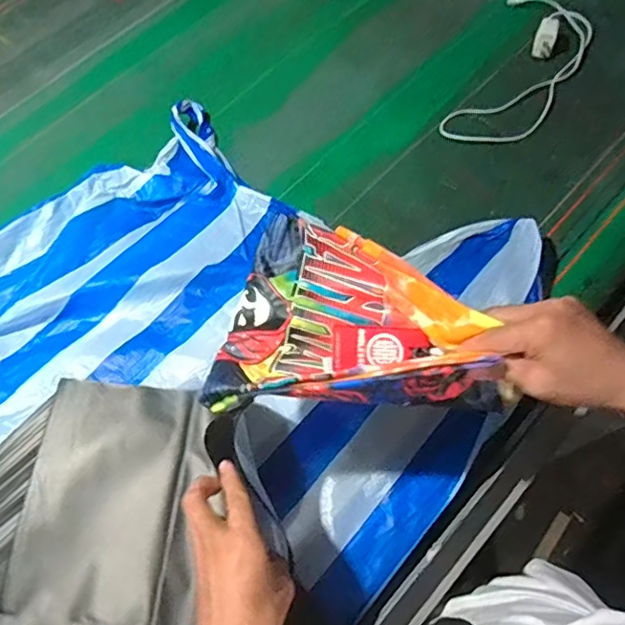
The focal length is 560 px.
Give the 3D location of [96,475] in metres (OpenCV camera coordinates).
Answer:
(-0.237, 0.180, 0.596)

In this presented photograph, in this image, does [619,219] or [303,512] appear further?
[619,219]

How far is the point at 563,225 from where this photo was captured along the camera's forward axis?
0.760m

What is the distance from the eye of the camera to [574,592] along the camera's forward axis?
53.3 cm

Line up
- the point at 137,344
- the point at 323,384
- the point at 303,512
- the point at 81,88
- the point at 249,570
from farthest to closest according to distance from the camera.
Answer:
the point at 81,88
the point at 137,344
the point at 303,512
the point at 323,384
the point at 249,570

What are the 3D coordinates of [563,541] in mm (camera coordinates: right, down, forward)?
(623, 573, 1368)

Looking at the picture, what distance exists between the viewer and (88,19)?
3.329 ft

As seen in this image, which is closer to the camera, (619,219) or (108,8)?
(619,219)

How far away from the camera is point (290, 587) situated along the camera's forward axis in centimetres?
44.1

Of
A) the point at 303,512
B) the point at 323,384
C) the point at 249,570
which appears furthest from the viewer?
the point at 303,512

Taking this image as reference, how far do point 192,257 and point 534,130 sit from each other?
1.701 feet

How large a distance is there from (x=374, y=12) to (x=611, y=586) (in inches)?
53.32

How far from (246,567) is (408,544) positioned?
0.221 meters

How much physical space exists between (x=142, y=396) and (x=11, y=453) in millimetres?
163

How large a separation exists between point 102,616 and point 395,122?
753 millimetres

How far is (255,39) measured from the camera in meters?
0.984

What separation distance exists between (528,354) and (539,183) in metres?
0.428

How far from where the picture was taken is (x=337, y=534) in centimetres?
57.8

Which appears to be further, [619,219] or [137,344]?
[619,219]

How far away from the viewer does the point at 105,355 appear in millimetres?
690

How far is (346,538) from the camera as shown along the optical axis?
1.890ft

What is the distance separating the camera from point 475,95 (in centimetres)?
90.4

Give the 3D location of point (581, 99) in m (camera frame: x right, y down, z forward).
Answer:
(0.381, -0.297, 0.842)
